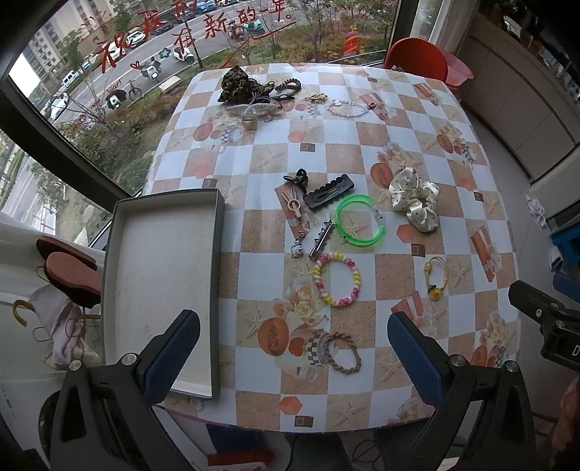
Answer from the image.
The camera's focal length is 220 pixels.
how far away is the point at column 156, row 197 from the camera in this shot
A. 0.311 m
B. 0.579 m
A
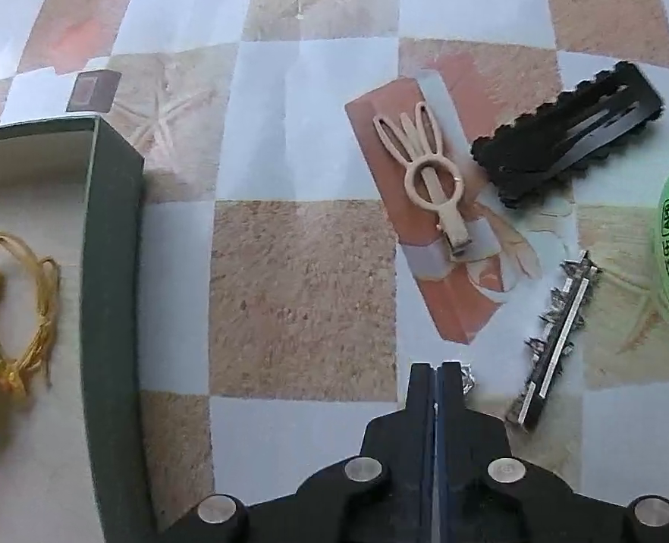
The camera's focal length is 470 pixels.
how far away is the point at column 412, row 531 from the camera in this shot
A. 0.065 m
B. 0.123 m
A
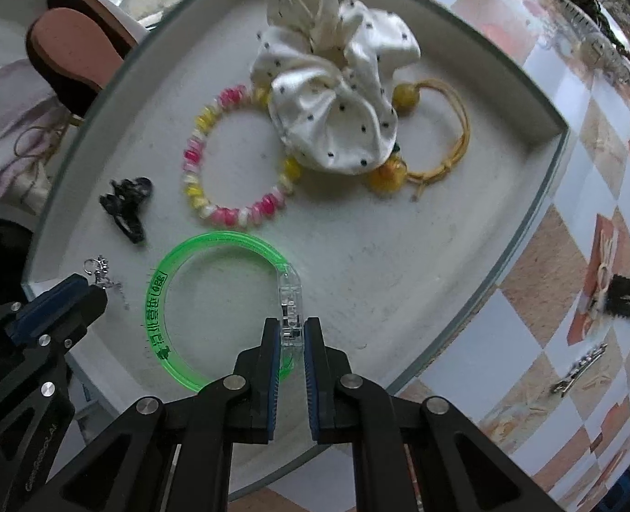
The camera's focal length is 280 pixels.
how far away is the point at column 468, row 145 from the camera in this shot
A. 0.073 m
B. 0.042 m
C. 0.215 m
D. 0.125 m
D
